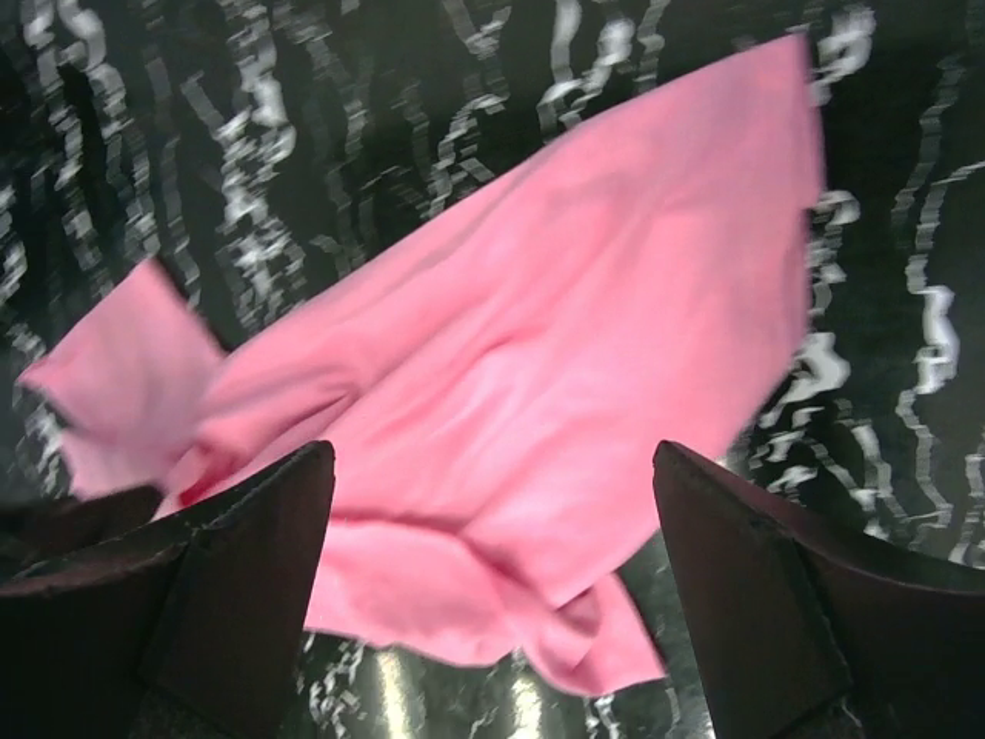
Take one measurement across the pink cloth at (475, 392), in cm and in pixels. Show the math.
Real span ≈ 30.1 cm
Opposite edges: (419, 230), (581, 692)
Span in pixels = √((581 − 419)² + (692 − 230)²) = 490 px
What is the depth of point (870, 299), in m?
0.292
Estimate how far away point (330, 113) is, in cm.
36.8
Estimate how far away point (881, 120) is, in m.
0.274
